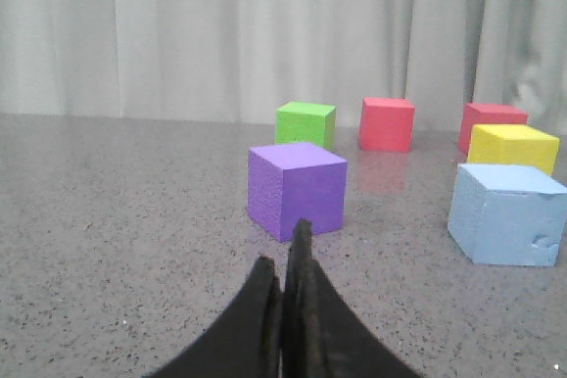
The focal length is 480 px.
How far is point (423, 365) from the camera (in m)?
0.25
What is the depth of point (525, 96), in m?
0.77
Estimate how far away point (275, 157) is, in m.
0.38
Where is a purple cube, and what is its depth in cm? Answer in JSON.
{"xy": [296, 180], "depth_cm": 36.1}
